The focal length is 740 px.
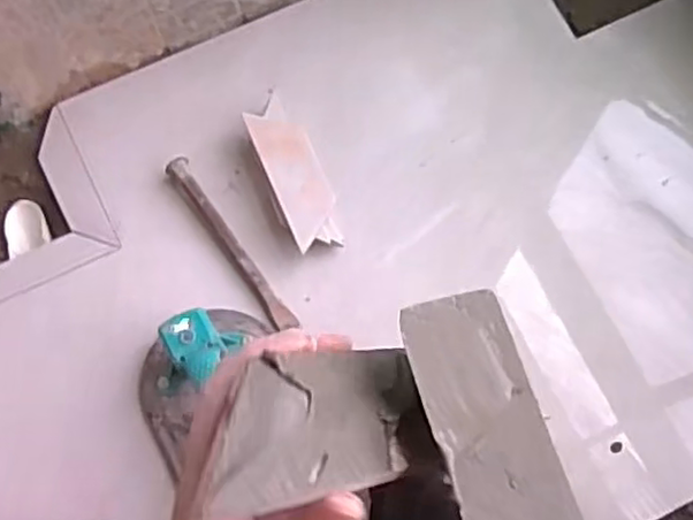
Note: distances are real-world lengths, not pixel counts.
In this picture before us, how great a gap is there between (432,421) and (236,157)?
64.1 centimetres

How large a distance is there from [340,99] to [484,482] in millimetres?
664

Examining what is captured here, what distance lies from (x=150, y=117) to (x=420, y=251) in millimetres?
351

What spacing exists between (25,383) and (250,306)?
255 mm

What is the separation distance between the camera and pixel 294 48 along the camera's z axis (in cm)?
92.9

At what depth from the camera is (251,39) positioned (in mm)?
938

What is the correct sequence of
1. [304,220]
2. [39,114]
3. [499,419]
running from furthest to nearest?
1. [39,114]
2. [304,220]
3. [499,419]

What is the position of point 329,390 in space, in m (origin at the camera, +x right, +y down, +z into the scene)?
(-0.006, 0.050, 0.279)

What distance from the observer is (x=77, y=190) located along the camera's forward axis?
0.881 meters

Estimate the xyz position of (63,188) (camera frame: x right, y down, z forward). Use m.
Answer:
(-0.328, -0.079, 0.885)

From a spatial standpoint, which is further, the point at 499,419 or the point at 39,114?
the point at 39,114

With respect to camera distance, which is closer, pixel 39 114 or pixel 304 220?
pixel 304 220

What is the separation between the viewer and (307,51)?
3.041 ft

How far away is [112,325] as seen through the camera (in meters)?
0.826

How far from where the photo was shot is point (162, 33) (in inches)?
35.62

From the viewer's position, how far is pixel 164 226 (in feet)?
2.822

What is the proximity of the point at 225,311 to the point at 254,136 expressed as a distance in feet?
0.655

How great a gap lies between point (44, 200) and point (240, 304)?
0.277 m

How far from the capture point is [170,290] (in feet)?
2.749

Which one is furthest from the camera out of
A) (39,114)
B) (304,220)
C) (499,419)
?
(39,114)

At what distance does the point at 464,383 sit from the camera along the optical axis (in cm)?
30.9

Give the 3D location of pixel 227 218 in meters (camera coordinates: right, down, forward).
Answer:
(-0.135, -0.043, 0.857)
